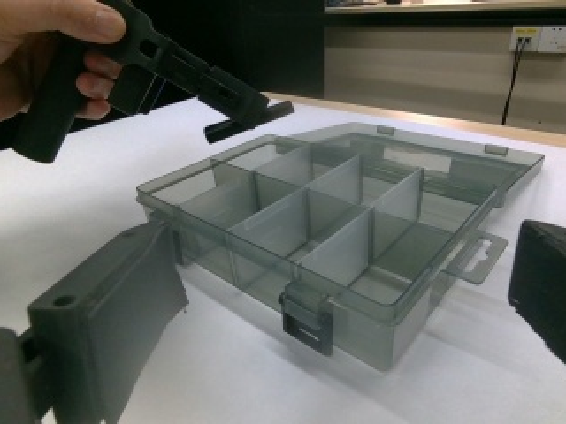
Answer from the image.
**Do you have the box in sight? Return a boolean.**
true

